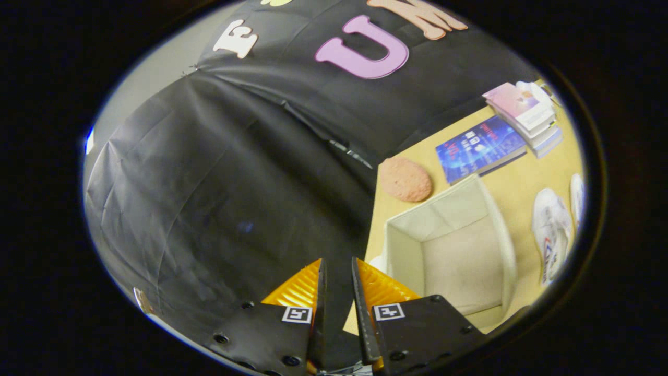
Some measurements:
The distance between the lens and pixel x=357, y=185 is 814 mm.
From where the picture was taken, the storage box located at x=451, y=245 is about 293 mm away.
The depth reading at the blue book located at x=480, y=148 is 320 mm.
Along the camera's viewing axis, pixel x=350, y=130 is 731 mm out.
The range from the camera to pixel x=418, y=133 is 665 mm.
